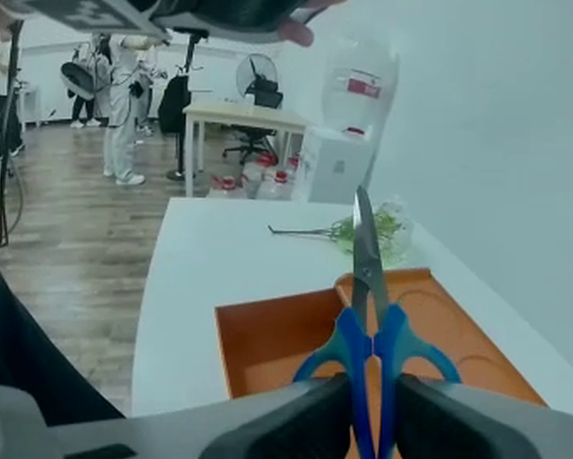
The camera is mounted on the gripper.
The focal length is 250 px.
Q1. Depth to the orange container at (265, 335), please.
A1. Around 27.1 cm.

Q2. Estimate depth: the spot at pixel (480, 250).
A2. The depth is 60.8 cm.

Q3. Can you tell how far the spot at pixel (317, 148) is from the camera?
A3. Roughly 115.8 cm from the viewpoint.

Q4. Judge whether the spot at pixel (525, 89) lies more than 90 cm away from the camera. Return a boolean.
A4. False

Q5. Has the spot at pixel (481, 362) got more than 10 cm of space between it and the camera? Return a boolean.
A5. True

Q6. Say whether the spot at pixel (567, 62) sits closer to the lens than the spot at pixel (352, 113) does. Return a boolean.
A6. True

